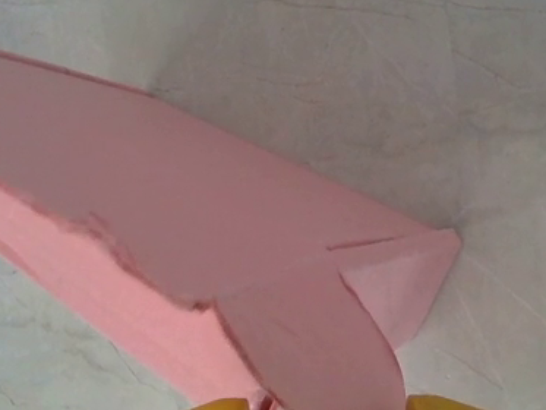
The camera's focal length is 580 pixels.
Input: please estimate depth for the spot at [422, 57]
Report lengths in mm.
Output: 202 mm.
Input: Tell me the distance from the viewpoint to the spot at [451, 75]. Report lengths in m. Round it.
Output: 0.20 m.
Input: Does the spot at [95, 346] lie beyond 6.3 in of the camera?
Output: Yes.
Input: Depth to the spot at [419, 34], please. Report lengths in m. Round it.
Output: 0.20 m.
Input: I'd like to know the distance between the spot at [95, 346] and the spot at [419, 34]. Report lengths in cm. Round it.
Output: 20 cm.
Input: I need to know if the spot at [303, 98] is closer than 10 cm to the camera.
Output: No.
